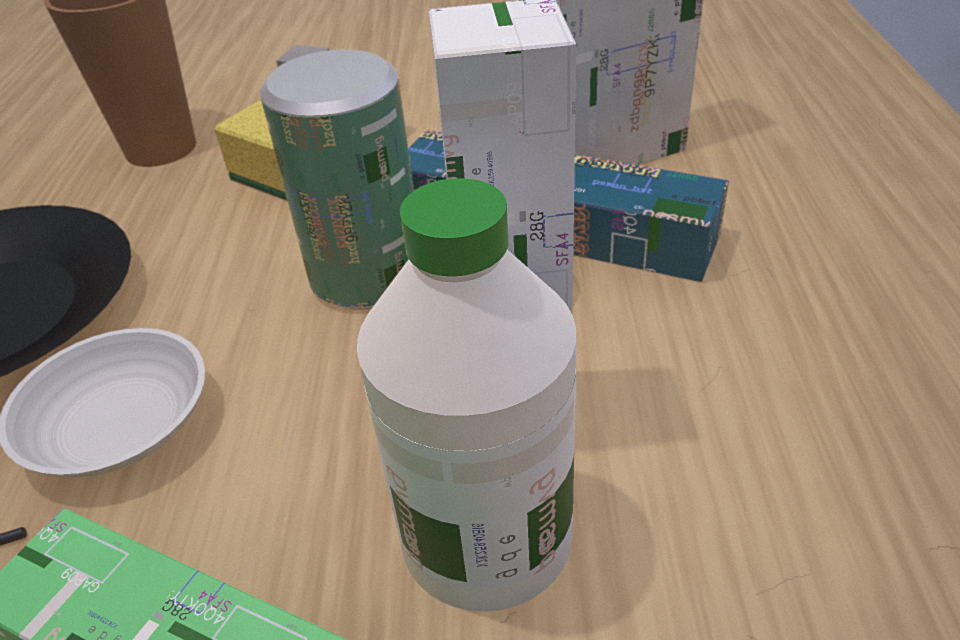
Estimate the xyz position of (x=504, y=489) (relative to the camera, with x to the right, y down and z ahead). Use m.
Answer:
(0.008, 0.054, 0.257)

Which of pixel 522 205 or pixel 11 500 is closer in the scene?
pixel 522 205

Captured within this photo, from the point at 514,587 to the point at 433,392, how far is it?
0.340 feet

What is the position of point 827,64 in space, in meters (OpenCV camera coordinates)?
(0.270, -0.199, 0.629)

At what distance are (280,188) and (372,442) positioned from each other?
22.4 centimetres

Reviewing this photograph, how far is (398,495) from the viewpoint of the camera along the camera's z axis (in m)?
0.277

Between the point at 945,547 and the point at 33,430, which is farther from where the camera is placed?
the point at 33,430

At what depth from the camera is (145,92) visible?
0.537 m

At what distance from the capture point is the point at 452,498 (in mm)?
259

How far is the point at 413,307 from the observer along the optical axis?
0.233 m

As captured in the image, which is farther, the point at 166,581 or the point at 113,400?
the point at 113,400

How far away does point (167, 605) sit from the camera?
0.275 metres

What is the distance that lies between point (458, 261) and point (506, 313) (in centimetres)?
2.3

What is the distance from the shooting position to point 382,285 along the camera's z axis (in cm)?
42.9

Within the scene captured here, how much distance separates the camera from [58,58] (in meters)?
0.738

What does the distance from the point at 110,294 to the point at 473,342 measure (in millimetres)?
284

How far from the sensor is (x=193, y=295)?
0.461 m
